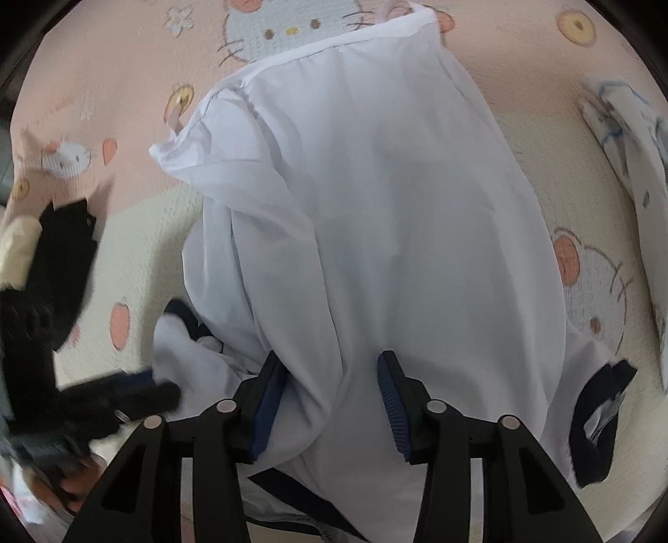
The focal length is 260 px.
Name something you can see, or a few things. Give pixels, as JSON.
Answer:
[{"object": "patterned white garment", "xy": [631, 138]}]

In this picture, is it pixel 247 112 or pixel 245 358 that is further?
pixel 247 112

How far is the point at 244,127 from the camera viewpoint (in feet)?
0.719

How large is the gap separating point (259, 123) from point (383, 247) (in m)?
0.184

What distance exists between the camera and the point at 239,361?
162 mm

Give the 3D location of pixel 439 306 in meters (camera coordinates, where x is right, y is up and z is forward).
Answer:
(0.072, -0.016, 0.155)

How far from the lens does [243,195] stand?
0.521 ft

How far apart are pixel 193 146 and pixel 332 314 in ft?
0.791

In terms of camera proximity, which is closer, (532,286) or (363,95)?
(532,286)

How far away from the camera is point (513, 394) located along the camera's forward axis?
0.126 m

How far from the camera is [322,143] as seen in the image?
0.649 feet

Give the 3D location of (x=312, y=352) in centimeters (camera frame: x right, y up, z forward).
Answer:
(-1.0, -4.2, 14.7)

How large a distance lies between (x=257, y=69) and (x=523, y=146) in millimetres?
325

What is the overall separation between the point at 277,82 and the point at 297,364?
0.298m

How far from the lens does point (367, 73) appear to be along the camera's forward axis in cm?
19.7

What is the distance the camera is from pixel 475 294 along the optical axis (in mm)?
150

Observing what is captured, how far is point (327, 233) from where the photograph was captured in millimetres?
176
